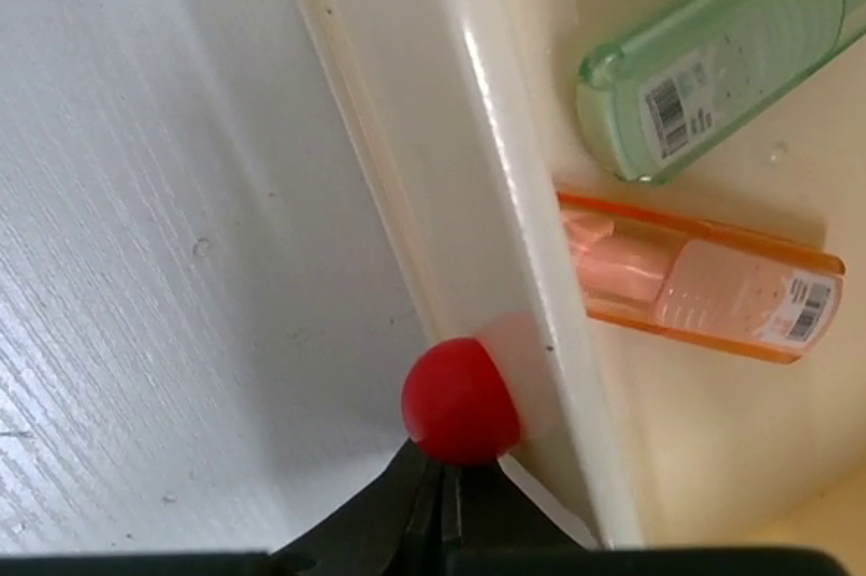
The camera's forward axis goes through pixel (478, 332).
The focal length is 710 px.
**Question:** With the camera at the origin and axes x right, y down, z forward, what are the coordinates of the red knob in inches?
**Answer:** (-0.1, 0.5, 4.3)

